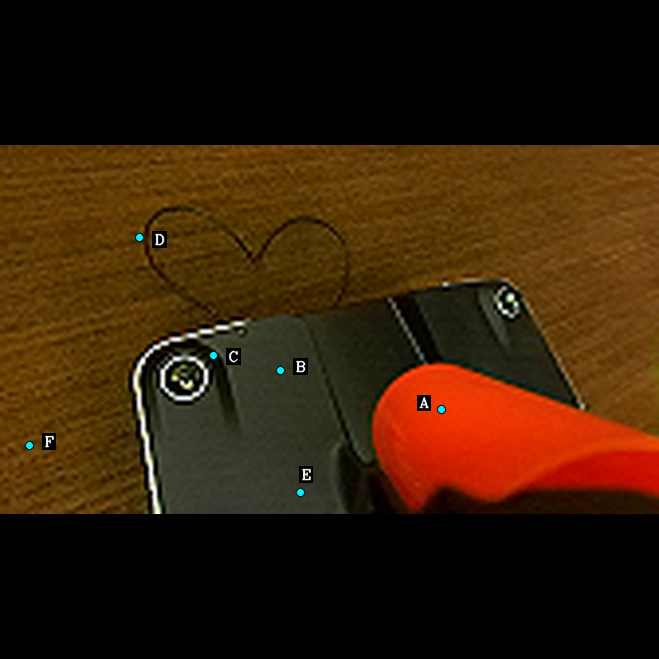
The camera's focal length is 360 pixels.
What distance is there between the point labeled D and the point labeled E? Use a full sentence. As the crow flies, the point labeled D to the point labeled E is 628 millimeters.
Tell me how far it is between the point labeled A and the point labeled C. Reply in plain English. Straight-line distance, the point labeled A to the point labeled C: 374 millimeters.
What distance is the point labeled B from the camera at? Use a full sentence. The estimated depth of the point labeled B from the camera is 475 millimeters.
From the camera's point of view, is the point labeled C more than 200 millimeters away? Yes
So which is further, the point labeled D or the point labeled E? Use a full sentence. For the point labeled D versus the point labeled E, the deeper object is the point labeled D.
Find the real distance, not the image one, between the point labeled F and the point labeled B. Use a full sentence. Taking depth into account, the point labeled F and the point labeled B are 482 millimeters apart.
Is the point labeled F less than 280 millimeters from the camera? No
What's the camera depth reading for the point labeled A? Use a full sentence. The depth of the point labeled A is 138 millimeters.
